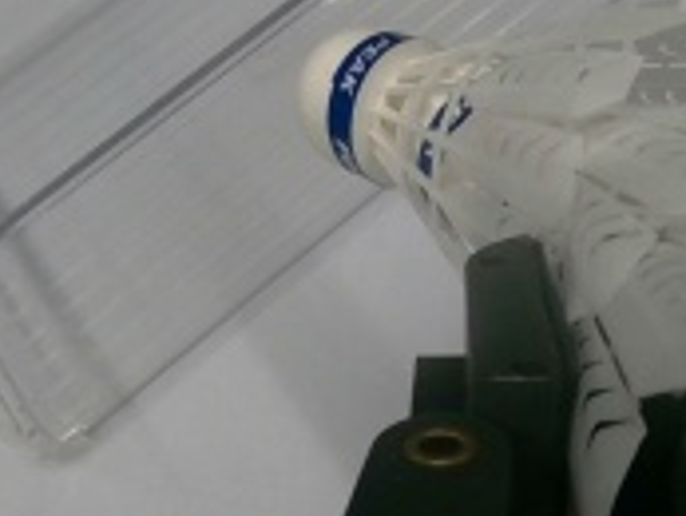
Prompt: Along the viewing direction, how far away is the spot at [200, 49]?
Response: 30.6 cm.

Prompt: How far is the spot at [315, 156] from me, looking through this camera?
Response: 26.7 cm.

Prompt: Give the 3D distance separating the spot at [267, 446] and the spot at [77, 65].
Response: 16.8 cm.

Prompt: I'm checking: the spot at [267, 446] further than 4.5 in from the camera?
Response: Yep.

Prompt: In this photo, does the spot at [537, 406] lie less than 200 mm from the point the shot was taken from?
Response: Yep.

